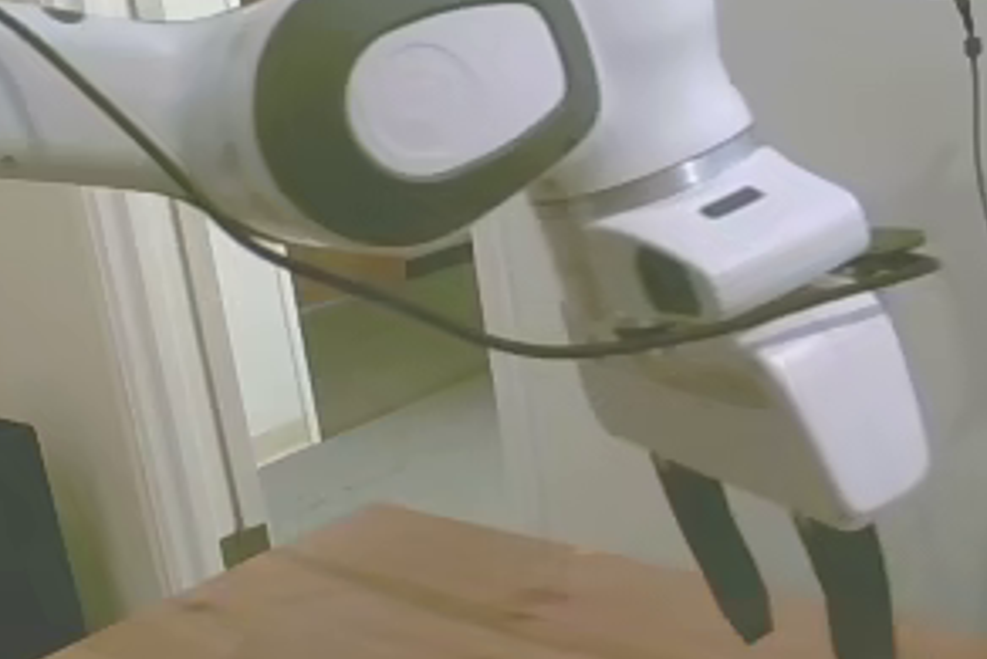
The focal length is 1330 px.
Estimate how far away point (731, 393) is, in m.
0.47
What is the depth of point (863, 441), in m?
0.43
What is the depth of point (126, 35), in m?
0.49
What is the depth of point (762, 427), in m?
0.46
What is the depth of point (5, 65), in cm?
46.0
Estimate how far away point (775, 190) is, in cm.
44.7
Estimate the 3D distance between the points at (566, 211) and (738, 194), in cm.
6.1
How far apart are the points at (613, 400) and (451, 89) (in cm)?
20.7
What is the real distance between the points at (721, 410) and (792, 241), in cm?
8.4
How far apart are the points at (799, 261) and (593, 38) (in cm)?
9.9
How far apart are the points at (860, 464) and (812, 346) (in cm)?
4.1
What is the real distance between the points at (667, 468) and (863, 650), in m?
0.12
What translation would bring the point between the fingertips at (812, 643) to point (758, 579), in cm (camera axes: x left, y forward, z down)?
1.8, 3.4, -2.1
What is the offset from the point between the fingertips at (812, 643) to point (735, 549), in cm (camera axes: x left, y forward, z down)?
2.9, 2.7, -3.5
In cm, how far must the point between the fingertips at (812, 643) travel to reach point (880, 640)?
5.4
